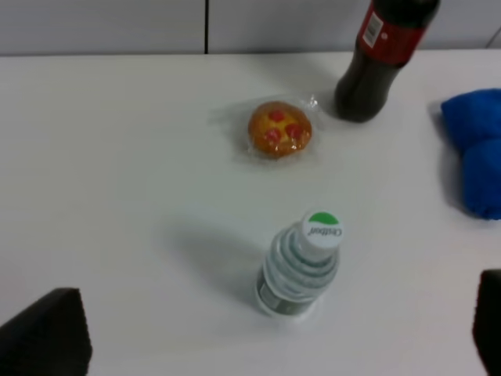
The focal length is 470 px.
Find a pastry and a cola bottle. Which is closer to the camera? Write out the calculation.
Pastry: pixel (279, 125), depth ≈ 50.2 cm
Cola bottle: pixel (395, 23), depth ≈ 43.8 cm
Depths: 43.8 < 50.2
Answer: cola bottle
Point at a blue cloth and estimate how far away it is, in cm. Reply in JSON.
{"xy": [472, 113], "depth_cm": 55.2}
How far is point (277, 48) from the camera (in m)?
0.607
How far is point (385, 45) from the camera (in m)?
0.462
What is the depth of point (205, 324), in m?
0.441
